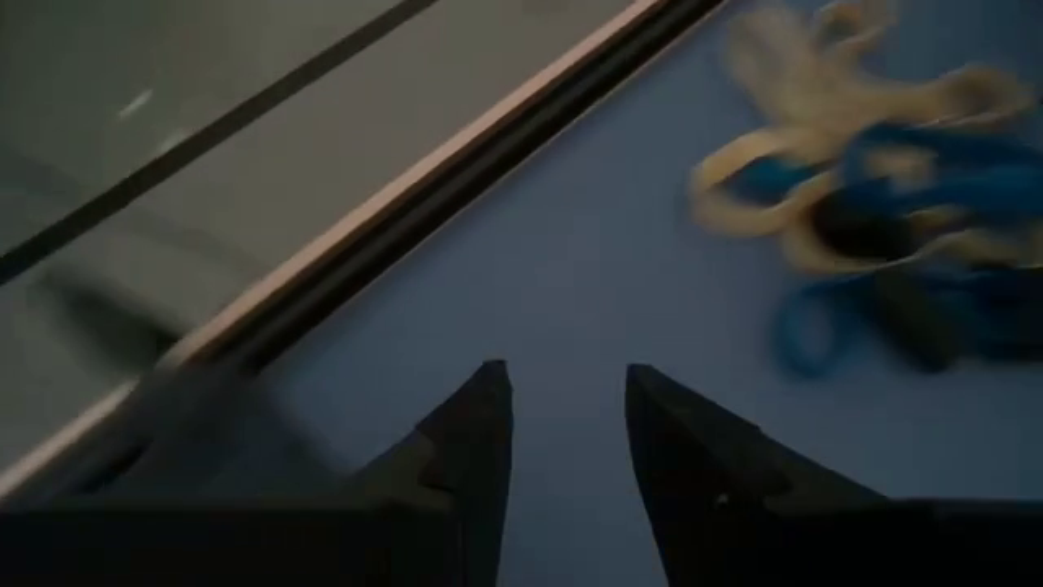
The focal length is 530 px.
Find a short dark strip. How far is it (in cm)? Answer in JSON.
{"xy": [251, 344], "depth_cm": 25.2}
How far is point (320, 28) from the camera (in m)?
1.489
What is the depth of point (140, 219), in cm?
125.7
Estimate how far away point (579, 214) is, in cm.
29.7
